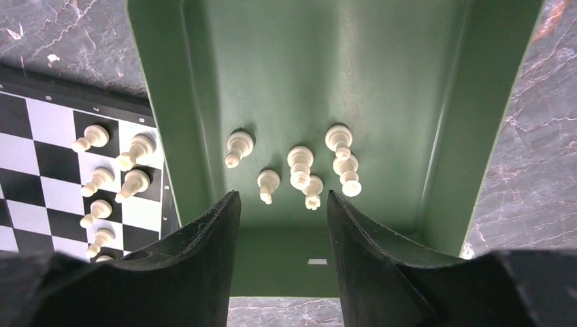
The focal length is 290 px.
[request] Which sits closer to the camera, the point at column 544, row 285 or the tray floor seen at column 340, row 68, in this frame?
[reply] The point at column 544, row 285.
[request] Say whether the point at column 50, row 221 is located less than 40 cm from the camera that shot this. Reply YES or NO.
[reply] YES.
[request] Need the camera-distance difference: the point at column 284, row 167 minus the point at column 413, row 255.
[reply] 16.1 cm.
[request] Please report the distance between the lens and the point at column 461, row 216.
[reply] 18.6 cm.
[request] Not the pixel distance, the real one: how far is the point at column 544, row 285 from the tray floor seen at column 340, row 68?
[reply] 18.0 cm.
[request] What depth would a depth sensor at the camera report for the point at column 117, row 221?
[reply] 24.6 cm.
